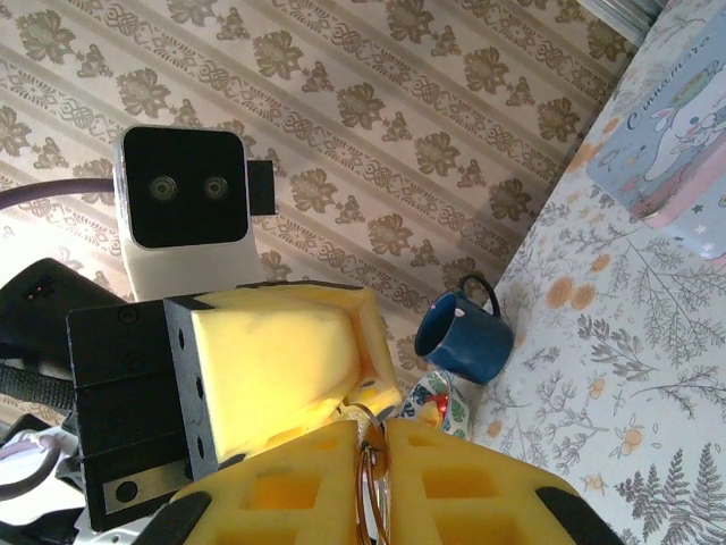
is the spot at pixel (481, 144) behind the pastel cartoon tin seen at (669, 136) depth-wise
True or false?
true
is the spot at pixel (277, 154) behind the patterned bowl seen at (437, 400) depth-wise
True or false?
true
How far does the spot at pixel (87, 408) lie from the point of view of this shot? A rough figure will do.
13 cm
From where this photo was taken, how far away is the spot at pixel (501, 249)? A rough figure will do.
71 cm
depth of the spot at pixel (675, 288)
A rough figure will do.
35 cm
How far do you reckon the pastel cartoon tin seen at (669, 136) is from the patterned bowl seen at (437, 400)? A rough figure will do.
35 cm
